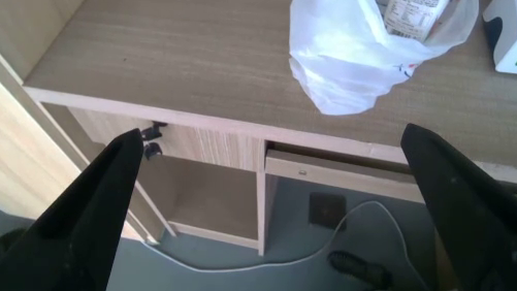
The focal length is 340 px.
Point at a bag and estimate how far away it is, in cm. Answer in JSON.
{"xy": [350, 60], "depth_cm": 32.1}
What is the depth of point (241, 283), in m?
0.947
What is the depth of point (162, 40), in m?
0.452
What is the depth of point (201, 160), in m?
0.511
